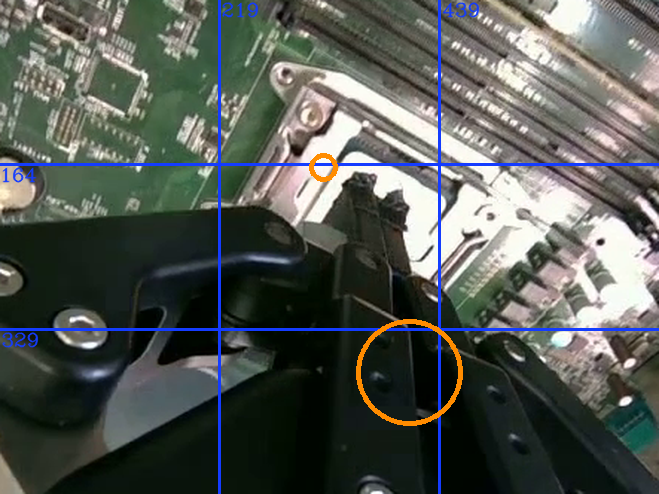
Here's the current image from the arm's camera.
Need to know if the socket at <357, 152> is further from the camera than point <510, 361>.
yes
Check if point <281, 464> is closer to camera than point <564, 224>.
yes
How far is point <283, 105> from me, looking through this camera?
18.8 centimeters
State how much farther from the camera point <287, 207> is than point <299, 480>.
13.0 centimeters
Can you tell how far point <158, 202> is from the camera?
20.7 centimeters
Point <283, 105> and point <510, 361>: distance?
11.1 centimeters
